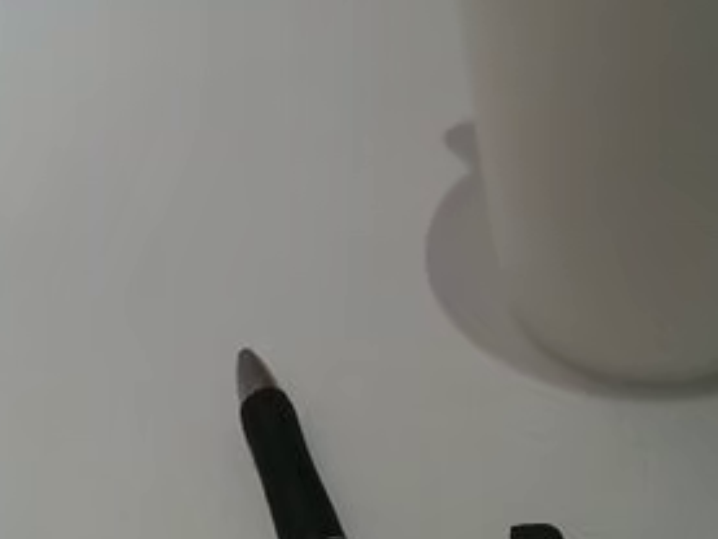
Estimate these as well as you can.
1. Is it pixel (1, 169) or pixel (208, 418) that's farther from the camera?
pixel (1, 169)
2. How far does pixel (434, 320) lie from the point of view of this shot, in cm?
about 24.2 centimeters
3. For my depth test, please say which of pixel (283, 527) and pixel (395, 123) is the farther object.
pixel (395, 123)
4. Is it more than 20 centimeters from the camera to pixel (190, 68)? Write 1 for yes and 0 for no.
1
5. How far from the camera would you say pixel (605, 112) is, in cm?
about 16.5 centimeters
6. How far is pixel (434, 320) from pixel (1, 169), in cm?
about 14.3 centimeters
